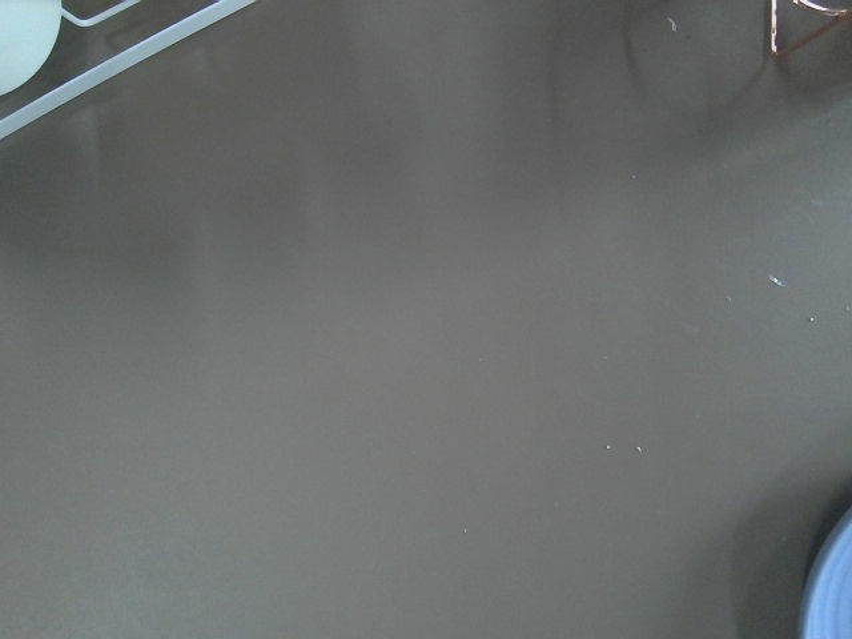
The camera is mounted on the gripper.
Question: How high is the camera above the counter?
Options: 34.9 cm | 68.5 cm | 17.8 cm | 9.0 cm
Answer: 34.9 cm

